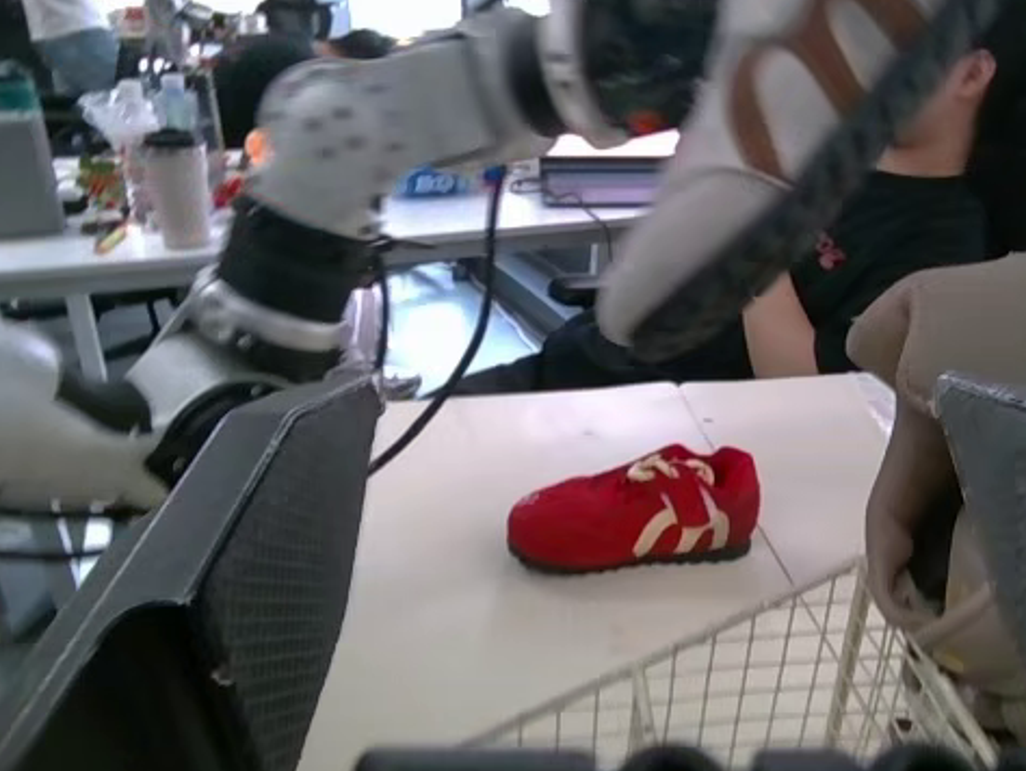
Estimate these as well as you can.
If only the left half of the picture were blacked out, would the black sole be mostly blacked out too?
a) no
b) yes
a)
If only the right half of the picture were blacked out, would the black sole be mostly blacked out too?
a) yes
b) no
a)
